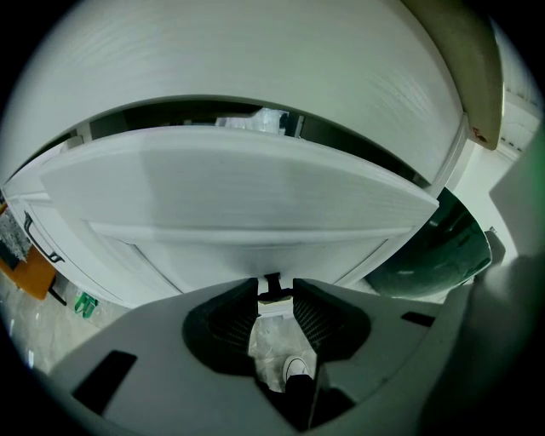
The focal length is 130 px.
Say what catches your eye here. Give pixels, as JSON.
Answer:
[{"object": "white drawer", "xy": [239, 205]}]

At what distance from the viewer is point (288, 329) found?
446mm
